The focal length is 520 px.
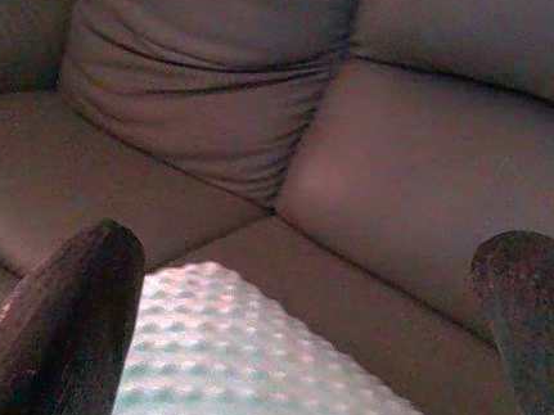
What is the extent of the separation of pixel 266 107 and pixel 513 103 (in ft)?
1.034

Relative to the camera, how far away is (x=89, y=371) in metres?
0.071

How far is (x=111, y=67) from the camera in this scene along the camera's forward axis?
82.9 cm

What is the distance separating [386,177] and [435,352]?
0.669 feet

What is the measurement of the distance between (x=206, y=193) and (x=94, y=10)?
0.376 metres

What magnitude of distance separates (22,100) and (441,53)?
27.15 inches

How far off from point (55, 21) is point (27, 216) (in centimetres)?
47.0

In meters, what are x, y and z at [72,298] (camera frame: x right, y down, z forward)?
(-0.028, 0.012, 0.070)

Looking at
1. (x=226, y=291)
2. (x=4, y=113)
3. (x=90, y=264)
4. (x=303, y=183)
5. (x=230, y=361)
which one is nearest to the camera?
(x=90, y=264)

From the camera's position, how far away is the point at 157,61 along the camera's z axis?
787 mm

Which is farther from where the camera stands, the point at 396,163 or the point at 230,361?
the point at 396,163

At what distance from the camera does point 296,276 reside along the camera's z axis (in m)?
0.604

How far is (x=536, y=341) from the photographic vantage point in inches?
3.21

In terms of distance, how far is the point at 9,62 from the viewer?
0.901m

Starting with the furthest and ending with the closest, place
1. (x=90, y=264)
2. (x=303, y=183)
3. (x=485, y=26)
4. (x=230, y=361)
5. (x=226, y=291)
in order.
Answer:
(x=303, y=183)
(x=485, y=26)
(x=226, y=291)
(x=230, y=361)
(x=90, y=264)

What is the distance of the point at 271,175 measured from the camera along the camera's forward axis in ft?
2.405

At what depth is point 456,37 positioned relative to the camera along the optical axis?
0.568 m

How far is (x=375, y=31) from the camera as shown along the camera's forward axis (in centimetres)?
64.2

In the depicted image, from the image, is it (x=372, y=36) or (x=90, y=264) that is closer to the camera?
(x=90, y=264)

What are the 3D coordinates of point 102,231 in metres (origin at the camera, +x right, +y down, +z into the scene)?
(-0.029, 0.004, 0.087)

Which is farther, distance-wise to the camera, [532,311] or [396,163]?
[396,163]

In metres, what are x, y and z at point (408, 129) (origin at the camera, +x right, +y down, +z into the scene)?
(0.152, -0.091, 0.611)

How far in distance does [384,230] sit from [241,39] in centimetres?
32.8
